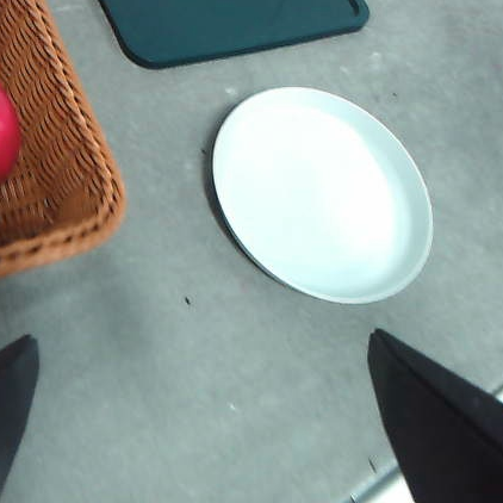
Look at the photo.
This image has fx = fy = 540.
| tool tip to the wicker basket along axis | 0.22 m |
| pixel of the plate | (321, 193) |
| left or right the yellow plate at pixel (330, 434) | Not in frame |
